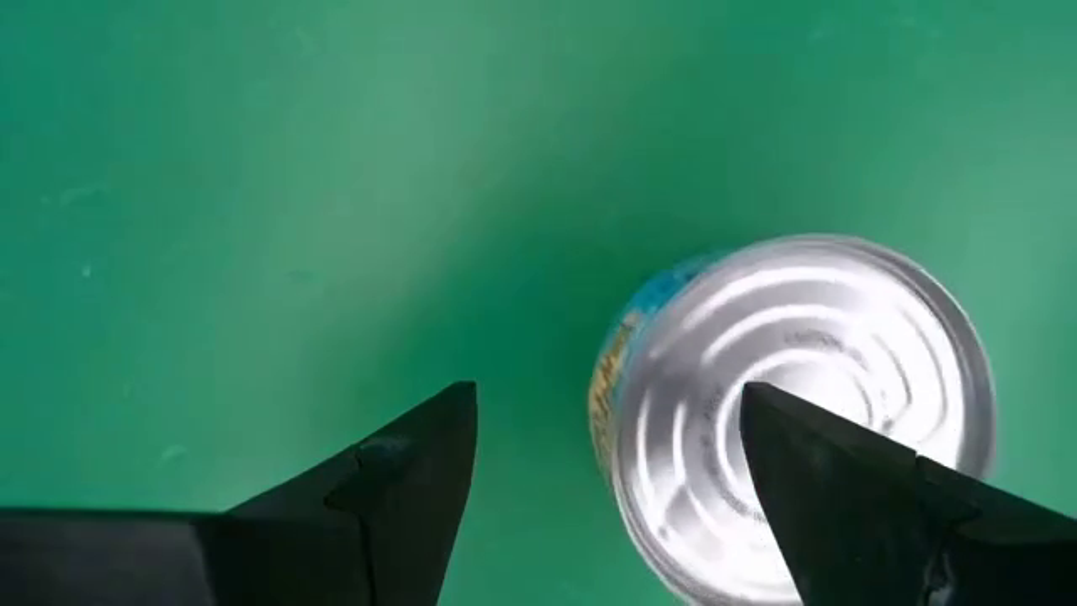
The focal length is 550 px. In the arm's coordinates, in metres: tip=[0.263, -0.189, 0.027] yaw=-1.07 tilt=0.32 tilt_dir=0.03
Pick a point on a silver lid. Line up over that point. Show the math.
Silver lid: pixel (817, 317)
Where the gripper would land: (563, 371)
Error right in the picture ~ 0.048 m
Error up in the picture ~ 0.016 m
Picture right, in the arm's axes = (cos(yaw), sin(yaw)) = (cos(-1.07), sin(-1.07)) = (0.480, -0.877)
Picture up, in the arm's axes = (-sin(yaw), cos(yaw)) = (0.877, 0.480)
Move = error right * picture right + error up * picture up = 0.048 * (0.480, -0.877) + 0.016 * (0.877, 0.480) = (0.037, -0.034) m
Goal = tip + move = (0.263, -0.189) + (0.037, -0.034) = (0.300, -0.223) m
Length of the move = sqrt(0.037**2 + (-0.034)**2) = 0.050 m
Already lined up (within 0.02 m)? 0.050 >= 0.02, so no
